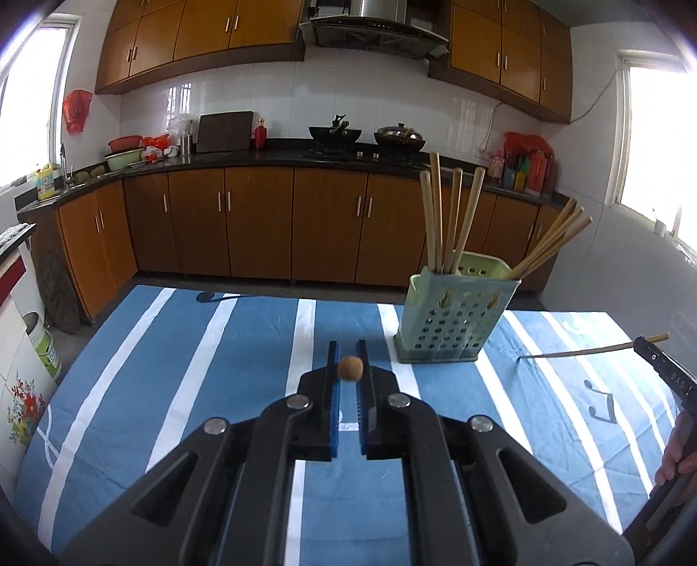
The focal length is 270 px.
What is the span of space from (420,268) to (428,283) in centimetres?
138.9

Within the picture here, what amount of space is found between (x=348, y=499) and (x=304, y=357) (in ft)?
0.63

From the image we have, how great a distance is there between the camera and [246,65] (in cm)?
133.5

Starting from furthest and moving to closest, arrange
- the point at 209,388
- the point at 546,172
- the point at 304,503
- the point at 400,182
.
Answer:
the point at 546,172 → the point at 400,182 → the point at 209,388 → the point at 304,503

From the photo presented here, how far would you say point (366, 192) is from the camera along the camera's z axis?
1.35 meters

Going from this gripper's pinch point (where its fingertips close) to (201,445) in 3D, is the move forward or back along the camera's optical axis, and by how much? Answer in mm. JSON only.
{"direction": "back", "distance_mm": 75}

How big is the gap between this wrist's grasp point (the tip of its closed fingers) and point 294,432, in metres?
0.07

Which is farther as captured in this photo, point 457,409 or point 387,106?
point 387,106

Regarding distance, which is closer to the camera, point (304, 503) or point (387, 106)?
point (304, 503)

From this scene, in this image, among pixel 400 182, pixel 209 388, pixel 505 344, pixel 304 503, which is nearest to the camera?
pixel 304 503

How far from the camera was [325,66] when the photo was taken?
4.591ft

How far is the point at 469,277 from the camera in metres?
0.28

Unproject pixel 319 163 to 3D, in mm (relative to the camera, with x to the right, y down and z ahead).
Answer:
(-143, -609, 1255)

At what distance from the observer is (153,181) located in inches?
46.72

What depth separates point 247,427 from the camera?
0.230 feet

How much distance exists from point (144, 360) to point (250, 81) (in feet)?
6.43

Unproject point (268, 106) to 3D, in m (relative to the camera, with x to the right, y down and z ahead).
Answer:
(-0.558, -1.251, 1.522)

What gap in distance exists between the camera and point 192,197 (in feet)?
4.17

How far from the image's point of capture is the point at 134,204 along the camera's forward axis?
1239 mm

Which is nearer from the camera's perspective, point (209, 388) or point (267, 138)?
point (209, 388)

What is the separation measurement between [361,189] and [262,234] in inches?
23.72

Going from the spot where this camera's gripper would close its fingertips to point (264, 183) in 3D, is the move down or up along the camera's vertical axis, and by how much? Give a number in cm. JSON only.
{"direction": "up", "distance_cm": 56.0}

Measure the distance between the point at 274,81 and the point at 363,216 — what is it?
1211mm

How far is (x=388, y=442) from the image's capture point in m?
0.07

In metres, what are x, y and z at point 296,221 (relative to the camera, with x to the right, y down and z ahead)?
(-0.280, -0.340, 1.413)

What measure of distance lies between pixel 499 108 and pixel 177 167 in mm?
2335

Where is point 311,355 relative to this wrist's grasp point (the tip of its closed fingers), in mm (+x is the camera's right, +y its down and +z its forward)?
(-48, 59, 213)
